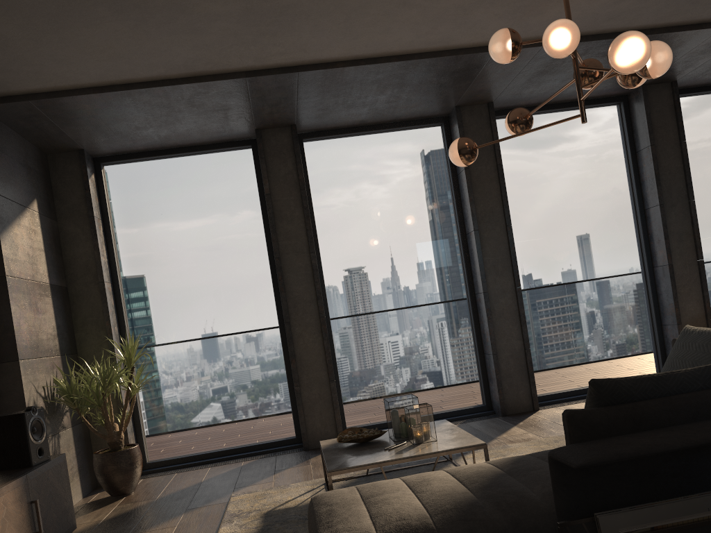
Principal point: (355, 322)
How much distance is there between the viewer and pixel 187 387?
585 cm

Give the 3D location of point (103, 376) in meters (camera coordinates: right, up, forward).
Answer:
(-1.98, -0.42, 4.81)

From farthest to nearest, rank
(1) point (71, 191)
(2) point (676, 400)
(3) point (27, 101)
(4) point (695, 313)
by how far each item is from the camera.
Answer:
(4) point (695, 313), (1) point (71, 191), (3) point (27, 101), (2) point (676, 400)

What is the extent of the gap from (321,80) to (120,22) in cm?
162

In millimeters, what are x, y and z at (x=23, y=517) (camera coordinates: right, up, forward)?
(-1799, -1055, 3320)

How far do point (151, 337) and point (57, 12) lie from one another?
308 cm

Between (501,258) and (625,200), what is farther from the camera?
(625,200)

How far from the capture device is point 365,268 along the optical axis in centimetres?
605

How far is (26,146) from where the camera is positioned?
16.5 feet

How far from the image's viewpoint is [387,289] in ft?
19.9

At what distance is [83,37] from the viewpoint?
368 cm

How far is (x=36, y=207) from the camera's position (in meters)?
5.05

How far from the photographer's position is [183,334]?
586 centimetres

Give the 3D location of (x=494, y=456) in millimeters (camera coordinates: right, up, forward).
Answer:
(991, -951, 4363)

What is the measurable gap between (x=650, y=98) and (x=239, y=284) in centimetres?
448

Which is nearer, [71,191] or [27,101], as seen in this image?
[27,101]

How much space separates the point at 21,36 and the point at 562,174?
4.89m

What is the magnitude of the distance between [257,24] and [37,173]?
2.55m

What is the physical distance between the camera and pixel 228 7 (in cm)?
360

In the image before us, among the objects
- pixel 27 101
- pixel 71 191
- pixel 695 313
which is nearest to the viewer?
pixel 27 101

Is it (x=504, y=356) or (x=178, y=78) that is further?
(x=504, y=356)

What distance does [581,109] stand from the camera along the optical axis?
3524mm

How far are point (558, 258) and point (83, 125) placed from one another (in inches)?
180
